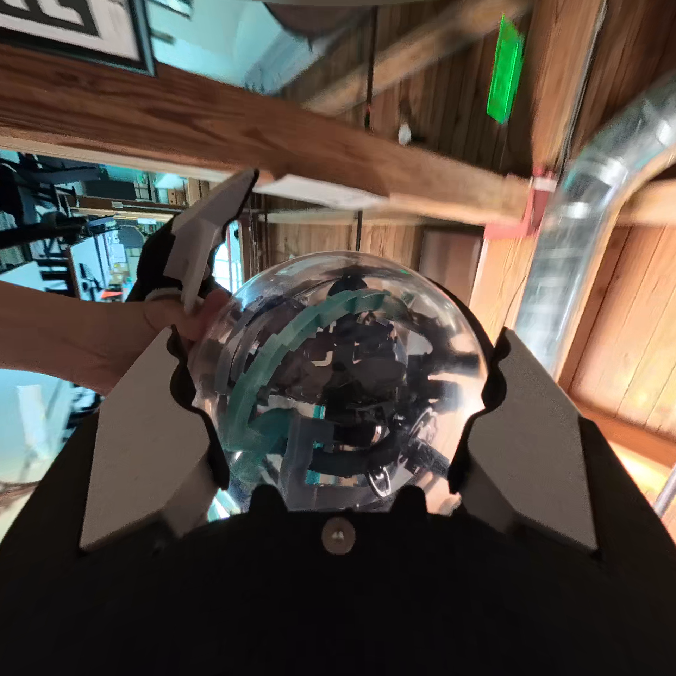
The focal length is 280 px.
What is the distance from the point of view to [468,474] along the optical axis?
68 mm

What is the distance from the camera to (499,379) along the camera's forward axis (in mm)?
91

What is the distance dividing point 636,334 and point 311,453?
2.306 metres

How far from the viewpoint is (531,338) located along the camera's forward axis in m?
1.362

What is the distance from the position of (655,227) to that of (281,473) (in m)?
2.314

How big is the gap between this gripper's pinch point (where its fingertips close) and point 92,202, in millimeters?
5486

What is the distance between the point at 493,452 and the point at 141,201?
5.659 m

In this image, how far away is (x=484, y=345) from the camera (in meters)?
0.134

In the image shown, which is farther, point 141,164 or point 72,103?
point 141,164

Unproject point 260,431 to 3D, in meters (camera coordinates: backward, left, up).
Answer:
(-0.118, 0.032, -0.039)

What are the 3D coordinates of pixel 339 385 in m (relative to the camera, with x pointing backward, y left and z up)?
(-0.124, -0.001, -0.021)

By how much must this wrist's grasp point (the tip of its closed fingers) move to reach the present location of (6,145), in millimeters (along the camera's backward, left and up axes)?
(-383, 626, 348)

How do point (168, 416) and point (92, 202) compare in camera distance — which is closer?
point (168, 416)

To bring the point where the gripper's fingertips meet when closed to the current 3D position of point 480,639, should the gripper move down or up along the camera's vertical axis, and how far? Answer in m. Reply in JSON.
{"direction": "down", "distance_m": 0.056}

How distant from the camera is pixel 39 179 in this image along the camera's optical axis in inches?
94.96

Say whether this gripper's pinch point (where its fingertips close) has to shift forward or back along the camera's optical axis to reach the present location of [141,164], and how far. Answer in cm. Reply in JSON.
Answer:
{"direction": "forward", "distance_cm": 48.8}

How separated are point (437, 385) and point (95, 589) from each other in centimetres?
11.9

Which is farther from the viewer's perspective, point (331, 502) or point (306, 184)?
point (306, 184)

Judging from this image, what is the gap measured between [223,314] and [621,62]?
2581 mm

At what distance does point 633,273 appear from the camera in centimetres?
161.1

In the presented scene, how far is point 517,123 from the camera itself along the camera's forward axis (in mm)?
1481

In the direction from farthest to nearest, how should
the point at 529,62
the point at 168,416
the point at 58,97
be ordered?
the point at 529,62 > the point at 58,97 > the point at 168,416

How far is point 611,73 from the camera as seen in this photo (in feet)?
5.069

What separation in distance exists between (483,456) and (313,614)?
47 millimetres

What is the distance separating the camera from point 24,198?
7.997ft

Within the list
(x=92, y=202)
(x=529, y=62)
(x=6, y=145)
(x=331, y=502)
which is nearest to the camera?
(x=331, y=502)

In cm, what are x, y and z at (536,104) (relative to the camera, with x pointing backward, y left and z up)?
(-140.4, -98.4, 115.8)
